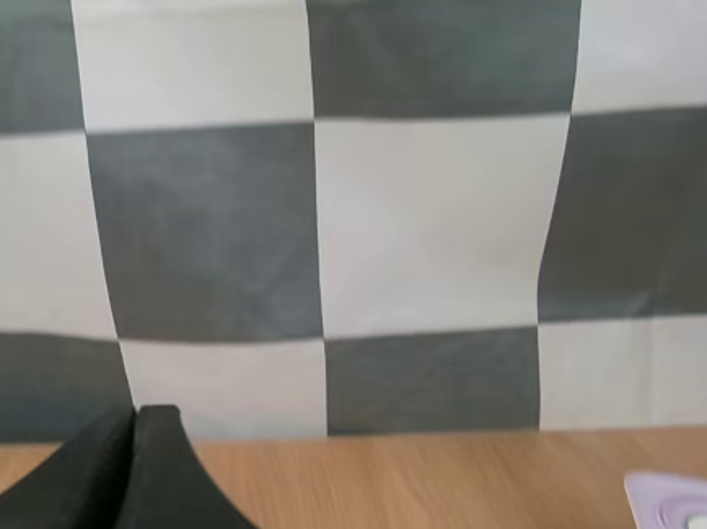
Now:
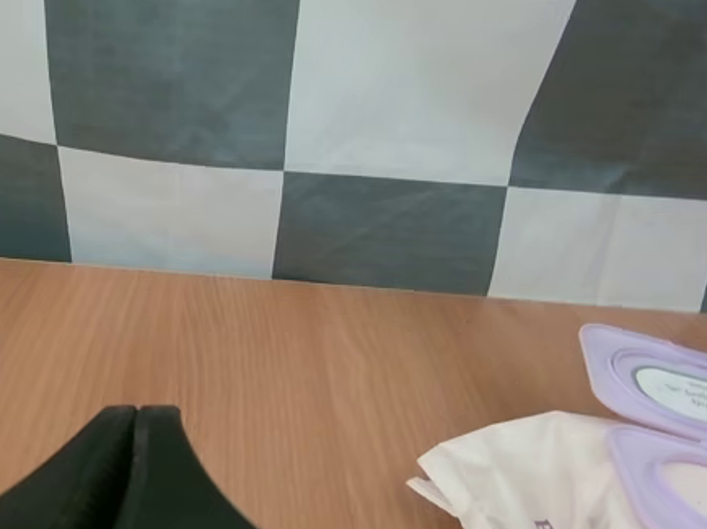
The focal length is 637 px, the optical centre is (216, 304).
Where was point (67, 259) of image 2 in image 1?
hidden
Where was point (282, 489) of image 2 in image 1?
out of view
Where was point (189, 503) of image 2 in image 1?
on the gripper
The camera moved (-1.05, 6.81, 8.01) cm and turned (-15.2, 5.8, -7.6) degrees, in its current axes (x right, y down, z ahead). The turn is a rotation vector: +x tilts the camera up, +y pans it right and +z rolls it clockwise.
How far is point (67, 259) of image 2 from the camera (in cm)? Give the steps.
Same point in image 1: hidden, so can't triangulate
Depth ≈ 47.6 cm
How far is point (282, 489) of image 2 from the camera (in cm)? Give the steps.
Same point in image 1: out of view, so can't triangulate
Depth ≈ 29.3 cm
